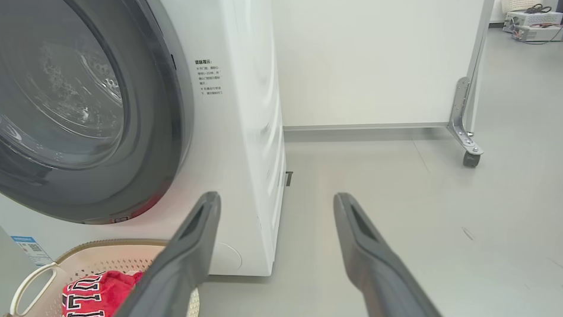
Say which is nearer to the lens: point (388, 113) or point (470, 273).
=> Point (470, 273), it seems.
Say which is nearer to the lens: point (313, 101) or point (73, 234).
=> Point (73, 234), it seems.
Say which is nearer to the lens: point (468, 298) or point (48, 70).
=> Point (48, 70), it seems.
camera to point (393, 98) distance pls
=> Roughly 102.3 cm.
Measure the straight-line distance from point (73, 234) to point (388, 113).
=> About 98.1 cm, straight-line.
